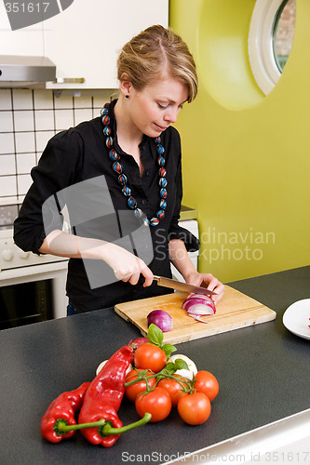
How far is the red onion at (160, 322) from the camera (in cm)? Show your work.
Edges: (147, 321), (172, 321)
Real size ≈ 6.2 cm
Size in the image = 172 − 147 = 25 px
Focal length ≈ 500 px
Distance from the camera = focal length × real size ÷ size in the image = 500 × 6.2 ÷ 25 = 124.0 cm
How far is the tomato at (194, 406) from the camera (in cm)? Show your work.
Edges: (177, 409), (211, 409)
Real size ≈ 5.7 cm
Size in the image = 211 − 177 = 34 px
Distance from the camera = focal length × real size ÷ size in the image = 500 × 5.7 ÷ 34 = 83.8 cm
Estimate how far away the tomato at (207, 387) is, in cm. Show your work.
Edges: (194, 376), (218, 392)
Real size ≈ 5.1 cm
Size in the image = √((218 − 194)² + (392 − 376)²) = 29 px
Distance from the camera = focal length × real size ÷ size in the image = 500 × 5.1 ÷ 29 = 87.9 cm
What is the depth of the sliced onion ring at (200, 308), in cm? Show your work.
Edges: (182, 308), (215, 308)
Real size ≈ 8.7 cm
Size in the image = 215 − 182 = 33 px
Distance from the camera = focal length × real size ÷ size in the image = 500 × 8.7 ÷ 33 = 131.8 cm
